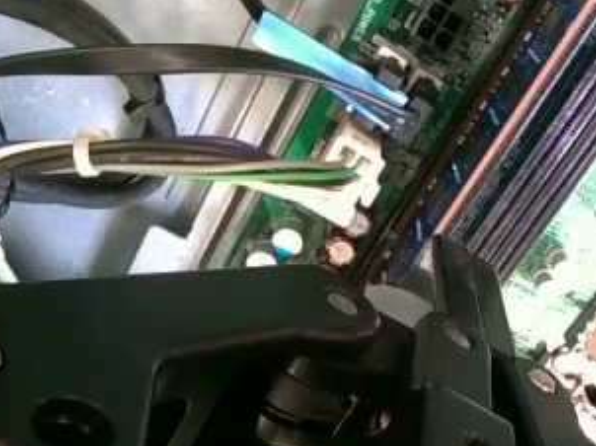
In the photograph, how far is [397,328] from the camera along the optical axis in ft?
0.395

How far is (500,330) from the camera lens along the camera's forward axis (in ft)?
0.424

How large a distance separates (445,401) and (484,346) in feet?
0.091

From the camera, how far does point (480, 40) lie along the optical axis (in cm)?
18.5

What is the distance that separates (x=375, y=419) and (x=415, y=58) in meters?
0.107

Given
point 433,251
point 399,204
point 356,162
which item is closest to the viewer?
point 433,251

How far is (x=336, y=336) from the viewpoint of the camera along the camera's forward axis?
0.345 feet

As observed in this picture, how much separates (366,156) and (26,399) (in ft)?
0.381

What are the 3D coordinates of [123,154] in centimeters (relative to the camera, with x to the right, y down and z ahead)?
(-3.1, -1.2, 14.8)

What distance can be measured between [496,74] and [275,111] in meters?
0.059

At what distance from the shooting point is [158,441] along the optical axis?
0.307ft

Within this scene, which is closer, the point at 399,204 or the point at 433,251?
the point at 433,251

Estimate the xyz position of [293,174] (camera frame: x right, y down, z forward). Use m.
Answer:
(-0.001, -0.009, 0.159)

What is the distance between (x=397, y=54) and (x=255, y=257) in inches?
2.46

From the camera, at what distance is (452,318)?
12.5 cm

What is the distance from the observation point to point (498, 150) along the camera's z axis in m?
0.162

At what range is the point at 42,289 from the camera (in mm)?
87

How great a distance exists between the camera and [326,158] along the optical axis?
0.581 feet

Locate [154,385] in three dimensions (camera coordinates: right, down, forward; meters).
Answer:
(-0.014, 0.017, 0.081)

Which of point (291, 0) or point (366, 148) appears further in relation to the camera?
point (291, 0)

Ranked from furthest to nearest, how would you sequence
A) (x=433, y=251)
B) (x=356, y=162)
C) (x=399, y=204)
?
(x=399, y=204)
(x=356, y=162)
(x=433, y=251)

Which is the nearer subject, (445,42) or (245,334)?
(245,334)

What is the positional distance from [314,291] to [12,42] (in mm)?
133
